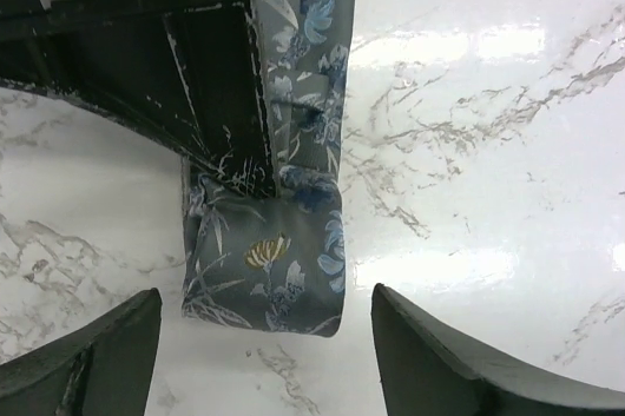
> How far to the left or right of where the gripper is pointing is the marble (mm)? A rough figure will do.
Right by 94 mm
> how far till the fingertips are even with the marble
Use mm. A rough figure will do.
64 mm
